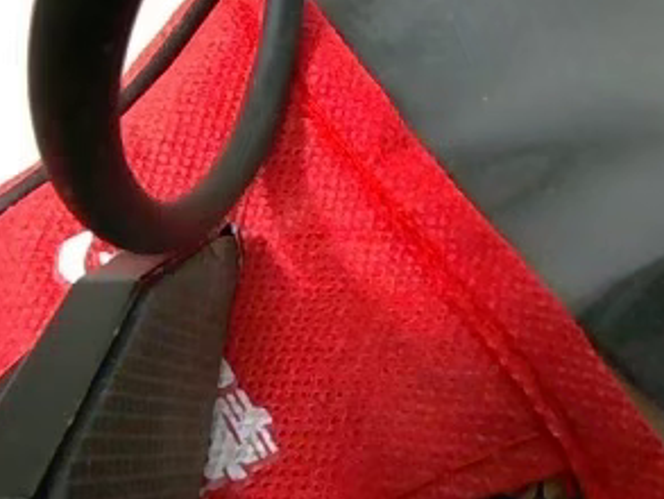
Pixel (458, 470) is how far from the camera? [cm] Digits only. 9.2
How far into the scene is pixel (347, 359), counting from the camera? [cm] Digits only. 10.0
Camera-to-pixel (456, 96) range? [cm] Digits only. 10.8
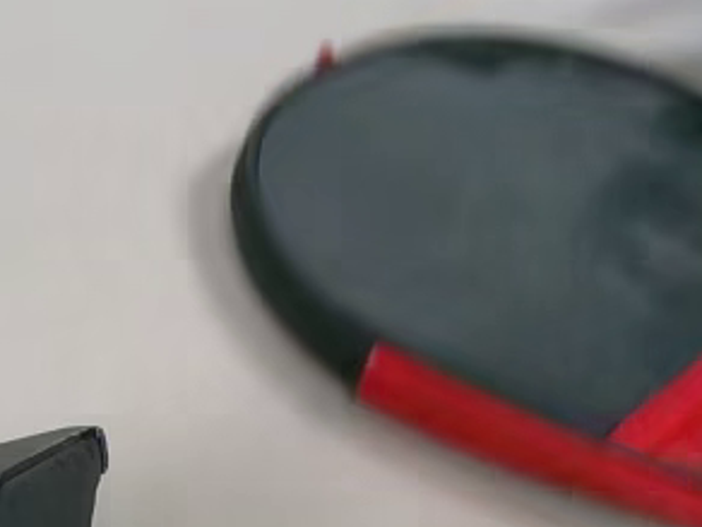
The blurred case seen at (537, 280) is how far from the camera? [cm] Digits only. 22.1
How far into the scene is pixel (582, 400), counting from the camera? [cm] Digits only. 19.1
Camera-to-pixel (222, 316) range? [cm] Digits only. 21.1
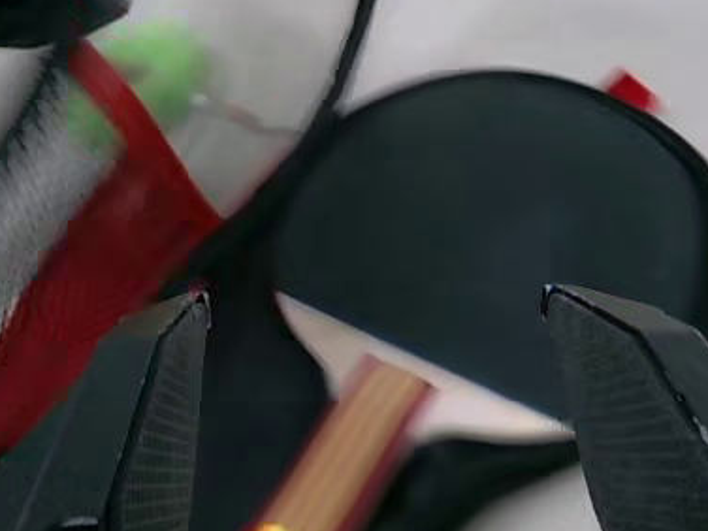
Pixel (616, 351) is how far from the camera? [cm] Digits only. 8.8
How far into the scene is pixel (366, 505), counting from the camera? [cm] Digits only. 23.4
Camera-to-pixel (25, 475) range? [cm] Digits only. 6.5
